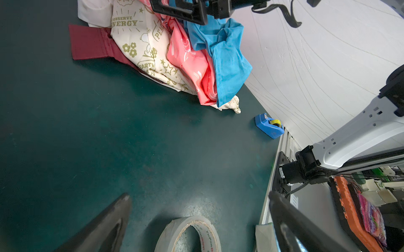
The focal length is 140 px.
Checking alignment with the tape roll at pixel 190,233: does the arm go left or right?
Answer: left
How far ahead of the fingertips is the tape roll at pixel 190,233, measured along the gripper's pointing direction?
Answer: approx. 8.1 cm
